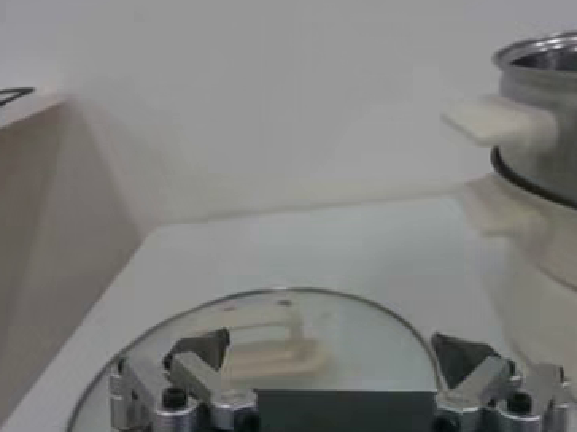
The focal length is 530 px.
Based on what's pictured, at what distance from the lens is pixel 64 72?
0.703 meters

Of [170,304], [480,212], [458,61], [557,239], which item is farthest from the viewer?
[458,61]

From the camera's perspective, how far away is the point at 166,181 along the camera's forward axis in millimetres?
744

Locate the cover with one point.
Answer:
(264, 350)

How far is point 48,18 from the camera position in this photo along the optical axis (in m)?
0.681

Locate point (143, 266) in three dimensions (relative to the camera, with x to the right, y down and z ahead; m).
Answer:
(-0.173, 0.060, 0.638)

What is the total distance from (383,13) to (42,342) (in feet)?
2.388

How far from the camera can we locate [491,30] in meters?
0.628

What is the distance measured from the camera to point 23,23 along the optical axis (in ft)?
2.251

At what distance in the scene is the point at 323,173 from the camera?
2.340 feet

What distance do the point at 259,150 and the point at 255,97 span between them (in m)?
0.070

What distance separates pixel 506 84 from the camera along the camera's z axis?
1.080 ft

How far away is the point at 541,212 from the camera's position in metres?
0.302

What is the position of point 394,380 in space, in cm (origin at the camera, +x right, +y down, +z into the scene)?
(7.8, 12.1, 38.1)

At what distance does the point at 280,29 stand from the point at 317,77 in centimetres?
7.4

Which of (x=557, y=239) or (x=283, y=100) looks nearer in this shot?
(x=557, y=239)

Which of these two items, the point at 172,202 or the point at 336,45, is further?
the point at 172,202

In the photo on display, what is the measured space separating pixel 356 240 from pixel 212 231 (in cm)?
20.5
